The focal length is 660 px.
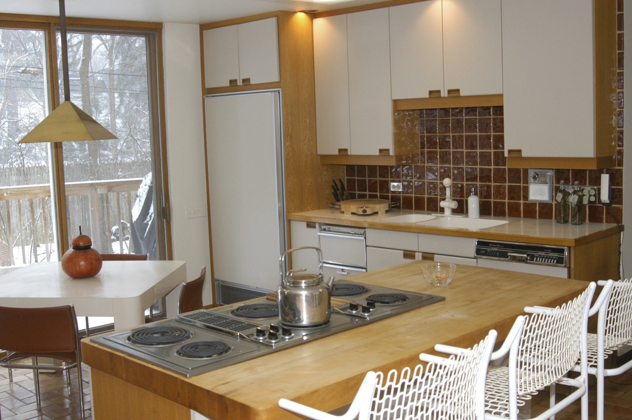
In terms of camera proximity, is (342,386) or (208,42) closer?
(342,386)

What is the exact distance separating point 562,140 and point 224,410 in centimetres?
307

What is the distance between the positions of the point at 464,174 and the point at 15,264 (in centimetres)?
348

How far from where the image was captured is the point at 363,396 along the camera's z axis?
61.9 inches

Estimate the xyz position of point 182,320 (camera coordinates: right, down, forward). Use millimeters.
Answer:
(-509, 420, 2516)

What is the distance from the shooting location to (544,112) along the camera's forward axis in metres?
4.14

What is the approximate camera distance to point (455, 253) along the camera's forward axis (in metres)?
4.33

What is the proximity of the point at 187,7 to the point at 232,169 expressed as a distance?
4.54 ft

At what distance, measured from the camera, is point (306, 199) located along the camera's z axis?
17.9 ft

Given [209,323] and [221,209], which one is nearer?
[209,323]

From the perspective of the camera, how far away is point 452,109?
5.04m

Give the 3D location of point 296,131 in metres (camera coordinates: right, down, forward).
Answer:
(-0.16, -0.63, 5.31)

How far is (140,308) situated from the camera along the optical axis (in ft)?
11.1

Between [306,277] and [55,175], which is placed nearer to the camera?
[306,277]

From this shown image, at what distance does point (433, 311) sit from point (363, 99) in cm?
289

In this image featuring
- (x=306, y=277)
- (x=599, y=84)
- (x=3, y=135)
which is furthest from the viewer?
(x=3, y=135)

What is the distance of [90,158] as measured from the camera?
17.5 feet

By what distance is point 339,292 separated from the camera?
284 cm

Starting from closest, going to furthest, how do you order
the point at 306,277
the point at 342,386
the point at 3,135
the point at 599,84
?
the point at 342,386 < the point at 306,277 < the point at 599,84 < the point at 3,135

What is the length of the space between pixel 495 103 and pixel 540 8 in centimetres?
66

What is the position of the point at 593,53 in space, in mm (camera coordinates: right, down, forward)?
(1638, -923, 3893)

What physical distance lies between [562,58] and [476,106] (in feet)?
2.23

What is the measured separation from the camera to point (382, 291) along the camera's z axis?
2.86 m
